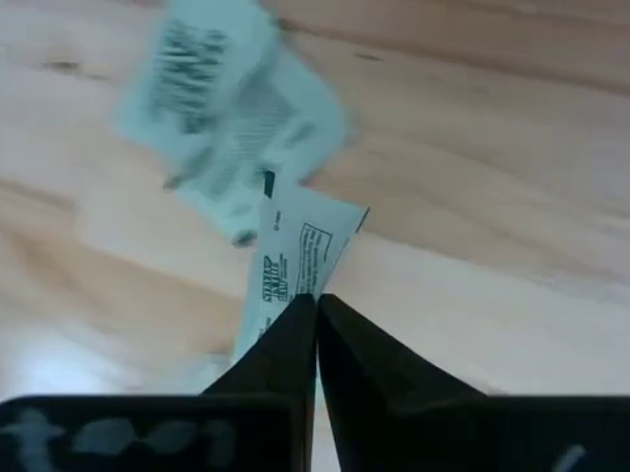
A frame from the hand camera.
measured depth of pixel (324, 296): 10.4cm
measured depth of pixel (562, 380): 14.5cm
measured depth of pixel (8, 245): 18.6cm
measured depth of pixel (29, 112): 15.1cm
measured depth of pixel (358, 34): 11.5cm
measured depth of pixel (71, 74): 14.0cm
